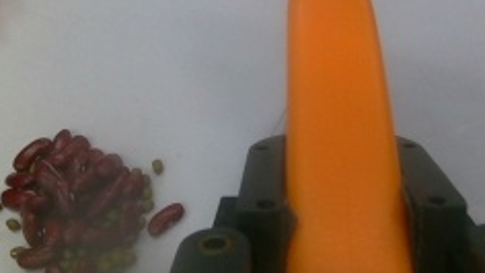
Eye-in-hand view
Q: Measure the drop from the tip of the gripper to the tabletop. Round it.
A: Roughly 5 centimetres
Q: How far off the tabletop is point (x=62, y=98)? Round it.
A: Roughly 0 centimetres
